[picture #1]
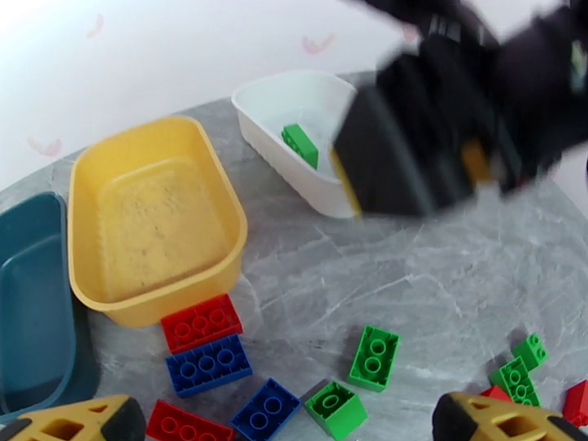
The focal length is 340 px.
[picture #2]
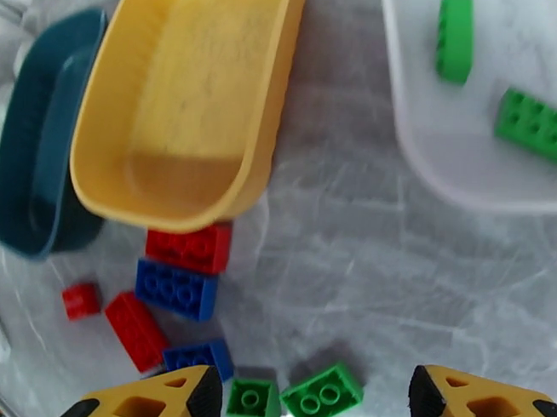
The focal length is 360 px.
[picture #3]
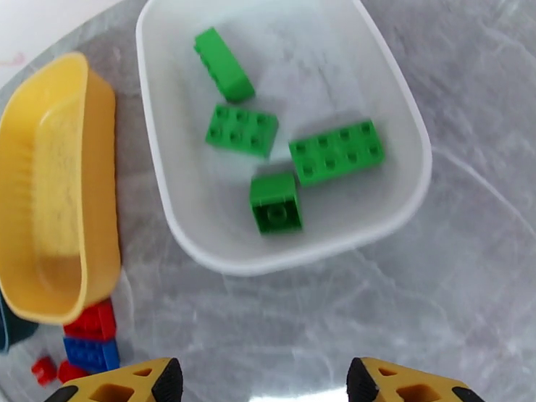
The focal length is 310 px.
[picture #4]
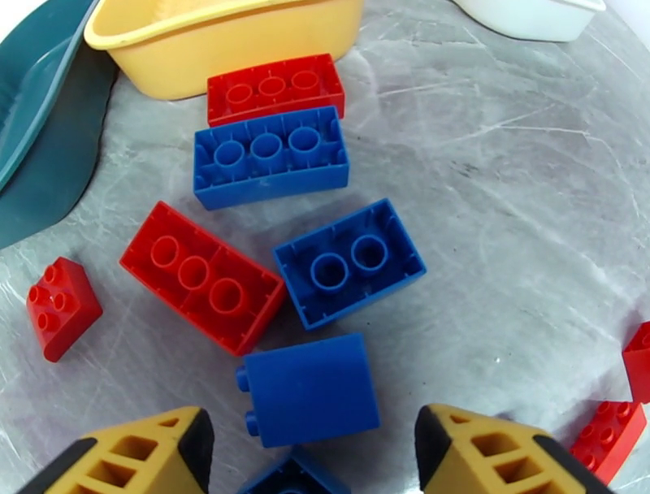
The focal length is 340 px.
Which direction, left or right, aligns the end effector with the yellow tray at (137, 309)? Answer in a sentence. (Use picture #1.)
To line up with the yellow tray at (137, 309), the gripper must shift left.

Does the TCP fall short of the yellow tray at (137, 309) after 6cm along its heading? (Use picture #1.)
yep

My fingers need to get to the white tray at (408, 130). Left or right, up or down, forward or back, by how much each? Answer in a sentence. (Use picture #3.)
The end effector reaches the white tray at (408, 130) with its fingertips after moving 8.6cm right, 5.9cm up and 11.3cm forward.

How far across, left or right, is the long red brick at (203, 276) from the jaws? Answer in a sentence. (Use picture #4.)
The side-to-side move that centers the gripper on the long red brick at (203, 276) is 4.5cm left.

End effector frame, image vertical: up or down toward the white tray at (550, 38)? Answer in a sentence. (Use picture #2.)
Aiming the end effector at the white tray at (550, 38) requires, in the camera image, a move up.

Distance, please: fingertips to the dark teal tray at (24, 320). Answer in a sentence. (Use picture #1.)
The separation between the fingertips and the dark teal tray at (24, 320) measures 34.9cm.

